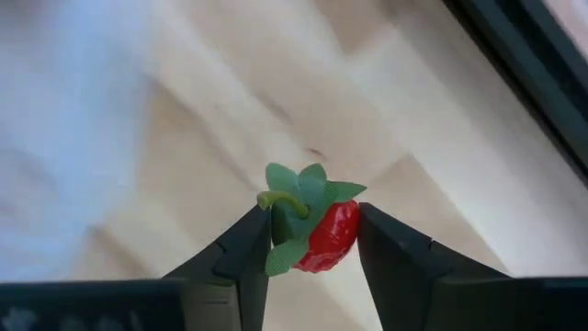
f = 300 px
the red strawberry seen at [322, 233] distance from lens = 9.7 centimeters.
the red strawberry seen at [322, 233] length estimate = 2.9 centimeters.
